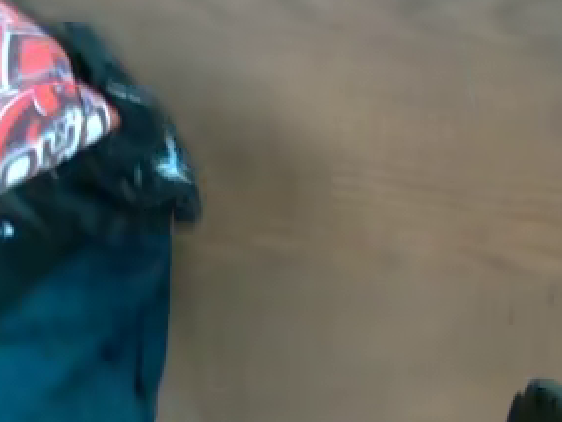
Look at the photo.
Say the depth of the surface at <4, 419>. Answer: about 0.333m
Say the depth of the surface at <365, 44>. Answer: about 0.562m
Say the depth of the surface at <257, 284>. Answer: about 0.460m
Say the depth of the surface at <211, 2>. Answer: about 0.556m
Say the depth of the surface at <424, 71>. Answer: about 0.560m
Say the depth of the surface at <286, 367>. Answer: about 0.441m
